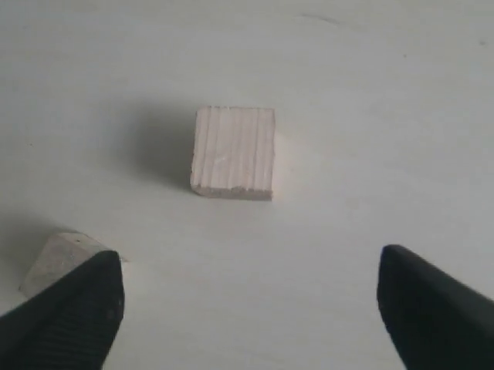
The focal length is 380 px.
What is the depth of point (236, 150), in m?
0.23
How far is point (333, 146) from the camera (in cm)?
27.4
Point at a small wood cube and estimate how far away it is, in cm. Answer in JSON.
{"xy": [234, 149], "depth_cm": 22.8}
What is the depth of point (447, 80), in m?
0.28
